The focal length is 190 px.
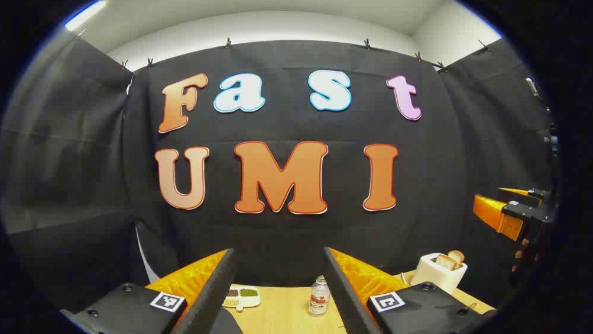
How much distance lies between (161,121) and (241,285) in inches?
39.09

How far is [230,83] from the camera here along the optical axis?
2.540ft

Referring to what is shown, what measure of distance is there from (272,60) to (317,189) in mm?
712

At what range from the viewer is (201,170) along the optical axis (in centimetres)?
74.2

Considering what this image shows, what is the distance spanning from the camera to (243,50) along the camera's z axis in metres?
0.791

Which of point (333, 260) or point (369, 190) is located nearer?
point (333, 260)

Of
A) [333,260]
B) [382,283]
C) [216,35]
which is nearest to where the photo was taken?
[382,283]

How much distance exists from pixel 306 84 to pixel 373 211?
25.75 inches

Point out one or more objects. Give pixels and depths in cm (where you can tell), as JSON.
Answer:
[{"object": "small clear bottle", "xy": [318, 300]}, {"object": "small white divided tray", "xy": [240, 301], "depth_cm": 52.0}, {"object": "wooden table", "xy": [281, 332]}, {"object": "white toaster", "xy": [438, 272]}]

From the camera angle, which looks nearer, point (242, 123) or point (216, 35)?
point (242, 123)

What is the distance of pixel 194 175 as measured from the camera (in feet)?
2.446

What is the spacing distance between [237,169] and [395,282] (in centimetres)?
72.2

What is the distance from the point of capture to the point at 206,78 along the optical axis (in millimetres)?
784

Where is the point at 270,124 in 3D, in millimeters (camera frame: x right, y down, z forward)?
(-102, -194, 739)

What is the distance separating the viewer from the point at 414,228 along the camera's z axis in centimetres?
64.1

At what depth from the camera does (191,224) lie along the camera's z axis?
0.747 meters

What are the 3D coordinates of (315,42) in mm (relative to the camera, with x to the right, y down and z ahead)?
(121, -729, 779)

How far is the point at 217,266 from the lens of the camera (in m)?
0.095
